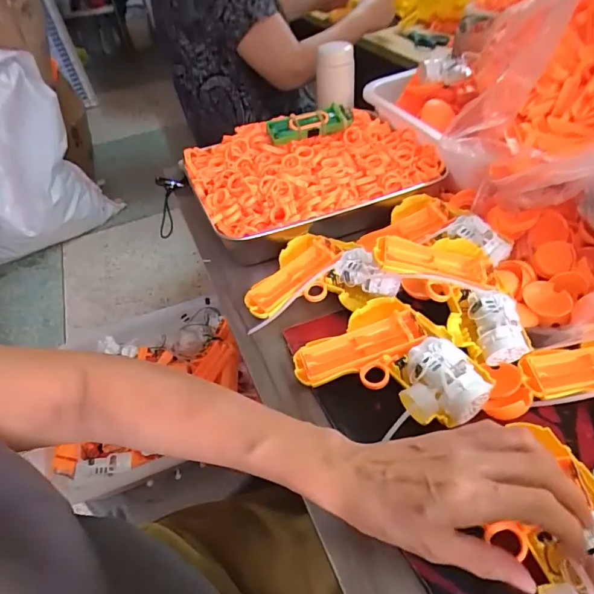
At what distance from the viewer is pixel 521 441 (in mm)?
265

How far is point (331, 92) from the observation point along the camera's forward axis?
717mm

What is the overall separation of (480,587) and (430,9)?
132.9 centimetres

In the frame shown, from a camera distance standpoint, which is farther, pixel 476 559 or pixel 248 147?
pixel 248 147

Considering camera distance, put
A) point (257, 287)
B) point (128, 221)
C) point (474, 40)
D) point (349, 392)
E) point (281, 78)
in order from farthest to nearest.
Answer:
point (128, 221) → point (281, 78) → point (474, 40) → point (257, 287) → point (349, 392)

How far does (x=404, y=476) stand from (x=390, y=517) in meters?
0.025

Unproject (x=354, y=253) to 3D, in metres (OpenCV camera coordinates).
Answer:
(0.061, -0.046, 0.457)

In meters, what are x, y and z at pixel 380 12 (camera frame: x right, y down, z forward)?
(0.187, -0.642, 0.974)

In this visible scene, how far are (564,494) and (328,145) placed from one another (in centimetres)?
46.3

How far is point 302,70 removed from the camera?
3.148 feet

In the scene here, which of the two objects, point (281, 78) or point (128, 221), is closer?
point (281, 78)

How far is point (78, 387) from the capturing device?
29.4 centimetres

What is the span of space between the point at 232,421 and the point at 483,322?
23.1 cm

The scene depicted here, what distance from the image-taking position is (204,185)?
558mm

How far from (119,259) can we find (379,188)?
132.9 cm

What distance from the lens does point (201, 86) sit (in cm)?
96.0

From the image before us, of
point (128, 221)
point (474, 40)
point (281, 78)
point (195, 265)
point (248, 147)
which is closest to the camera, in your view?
point (248, 147)

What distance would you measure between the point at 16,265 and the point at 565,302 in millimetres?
1730

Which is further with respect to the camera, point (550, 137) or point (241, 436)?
point (550, 137)

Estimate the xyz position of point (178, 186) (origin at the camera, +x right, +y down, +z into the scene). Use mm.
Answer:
(-176, -163, 640)

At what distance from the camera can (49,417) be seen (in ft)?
0.907

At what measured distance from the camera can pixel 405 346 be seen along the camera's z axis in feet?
1.228

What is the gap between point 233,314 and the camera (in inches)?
17.97
